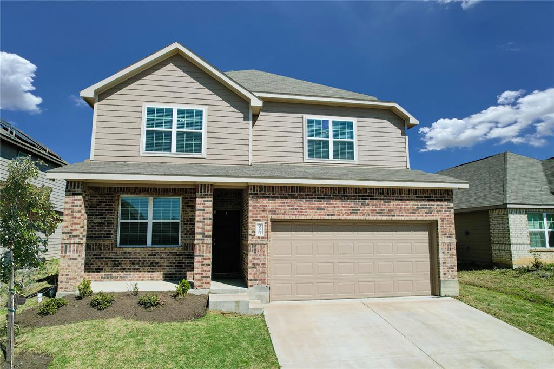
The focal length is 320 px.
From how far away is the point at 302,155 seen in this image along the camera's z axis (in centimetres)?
1127

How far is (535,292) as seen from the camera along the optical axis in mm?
9773

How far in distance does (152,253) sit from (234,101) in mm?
5498

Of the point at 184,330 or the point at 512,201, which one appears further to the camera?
the point at 512,201

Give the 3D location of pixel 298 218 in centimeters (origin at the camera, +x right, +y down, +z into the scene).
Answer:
(62, 97, 914)

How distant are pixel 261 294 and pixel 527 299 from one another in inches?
299

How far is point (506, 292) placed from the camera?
32.6 ft

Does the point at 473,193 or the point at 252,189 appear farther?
the point at 473,193

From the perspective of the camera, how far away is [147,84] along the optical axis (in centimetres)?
1045

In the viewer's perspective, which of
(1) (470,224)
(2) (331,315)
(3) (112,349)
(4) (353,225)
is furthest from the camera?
(1) (470,224)

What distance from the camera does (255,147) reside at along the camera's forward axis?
11.1 m

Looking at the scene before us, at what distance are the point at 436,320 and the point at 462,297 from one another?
7.97 ft

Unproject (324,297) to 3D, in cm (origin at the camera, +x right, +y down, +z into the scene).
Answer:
(134, 321, 916)

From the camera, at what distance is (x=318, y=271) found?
9.19 m

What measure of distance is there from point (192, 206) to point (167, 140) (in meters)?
2.23

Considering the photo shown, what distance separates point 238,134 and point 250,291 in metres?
4.97

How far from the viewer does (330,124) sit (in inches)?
459

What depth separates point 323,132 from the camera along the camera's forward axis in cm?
1157

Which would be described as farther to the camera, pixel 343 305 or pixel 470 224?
pixel 470 224

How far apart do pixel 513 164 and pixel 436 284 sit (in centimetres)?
1120

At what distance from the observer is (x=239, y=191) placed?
11.3 meters

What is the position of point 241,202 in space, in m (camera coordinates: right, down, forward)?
(-1.24, 0.61, 11.12)

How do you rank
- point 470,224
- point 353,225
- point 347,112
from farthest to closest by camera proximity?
point 470,224
point 347,112
point 353,225
